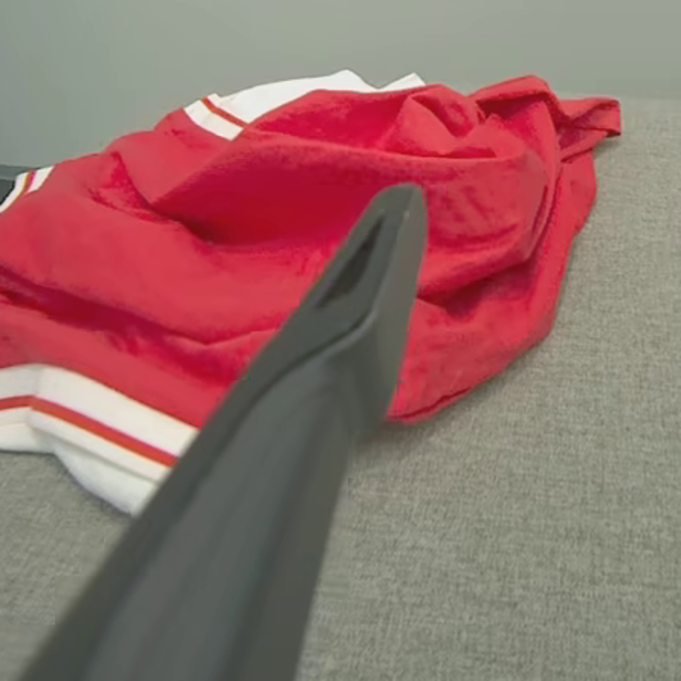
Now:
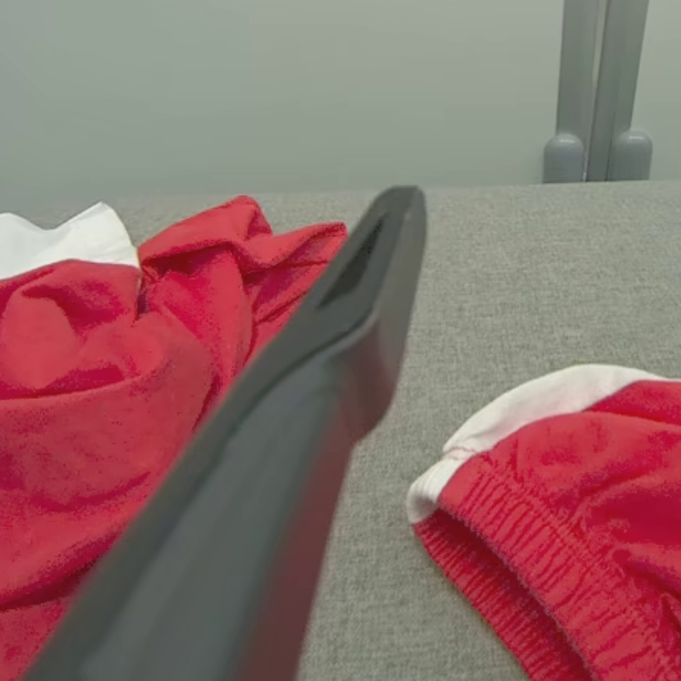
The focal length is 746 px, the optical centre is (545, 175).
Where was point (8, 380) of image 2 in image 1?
[420, 147]
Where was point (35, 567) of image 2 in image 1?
[438, 275]
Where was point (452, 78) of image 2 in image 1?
[672, 21]
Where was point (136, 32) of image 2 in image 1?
out of view
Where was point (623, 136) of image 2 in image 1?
out of view
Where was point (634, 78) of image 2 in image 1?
out of view
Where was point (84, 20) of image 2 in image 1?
out of view
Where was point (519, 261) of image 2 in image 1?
out of view
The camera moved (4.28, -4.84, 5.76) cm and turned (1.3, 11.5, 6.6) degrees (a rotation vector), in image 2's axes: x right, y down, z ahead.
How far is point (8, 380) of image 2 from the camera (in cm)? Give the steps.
In image 1: (420, 147)
Lens distortion: too large to triangulate
Depth by eye ≈ 18.9 cm
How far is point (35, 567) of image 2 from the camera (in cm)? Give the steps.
In image 1: (438, 275)
Lens distortion: too large to triangulate
Depth by eye ≈ 17.0 cm
